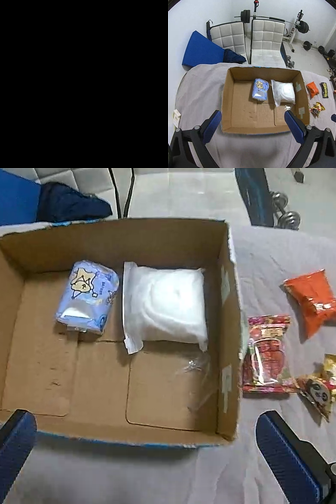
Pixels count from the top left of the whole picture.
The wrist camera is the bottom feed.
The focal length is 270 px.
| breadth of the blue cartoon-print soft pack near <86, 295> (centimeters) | 6.9 |
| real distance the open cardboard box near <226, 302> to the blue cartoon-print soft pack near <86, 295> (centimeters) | 18.3 |
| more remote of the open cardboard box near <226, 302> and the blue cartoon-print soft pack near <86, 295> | blue cartoon-print soft pack |
